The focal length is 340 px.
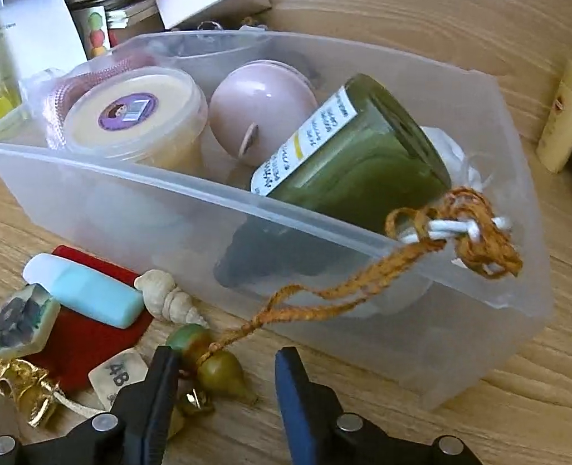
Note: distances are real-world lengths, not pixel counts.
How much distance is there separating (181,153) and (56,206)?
73mm

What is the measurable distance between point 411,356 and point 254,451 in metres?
0.065

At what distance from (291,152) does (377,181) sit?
0.025 m

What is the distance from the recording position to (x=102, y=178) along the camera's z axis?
4.06 inches

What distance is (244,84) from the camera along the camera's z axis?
0.169 meters

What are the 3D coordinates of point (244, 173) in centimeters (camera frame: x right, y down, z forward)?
(-2.5, -3.6, 20.7)

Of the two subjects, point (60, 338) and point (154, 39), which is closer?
point (60, 338)

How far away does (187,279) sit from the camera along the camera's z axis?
139mm

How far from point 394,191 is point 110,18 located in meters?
0.274

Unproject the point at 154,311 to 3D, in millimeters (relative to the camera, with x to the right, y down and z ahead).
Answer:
(-56, 33, 136)

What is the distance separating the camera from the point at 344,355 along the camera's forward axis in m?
0.129

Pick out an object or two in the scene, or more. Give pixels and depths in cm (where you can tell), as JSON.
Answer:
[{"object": "clear plastic box", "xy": [174, 181]}, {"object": "green bottle", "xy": [363, 153], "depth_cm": 8.0}, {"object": "pink ball", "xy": [263, 98], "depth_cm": 16.7}, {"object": "cream tub", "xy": [135, 109], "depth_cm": 13.9}]

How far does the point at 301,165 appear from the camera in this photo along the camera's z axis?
9.0 centimetres

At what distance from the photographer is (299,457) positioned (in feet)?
0.231

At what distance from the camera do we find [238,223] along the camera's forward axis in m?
0.092

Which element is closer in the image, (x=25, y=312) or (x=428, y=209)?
(x=428, y=209)

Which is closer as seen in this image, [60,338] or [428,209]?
[428,209]

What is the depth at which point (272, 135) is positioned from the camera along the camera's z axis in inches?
6.78
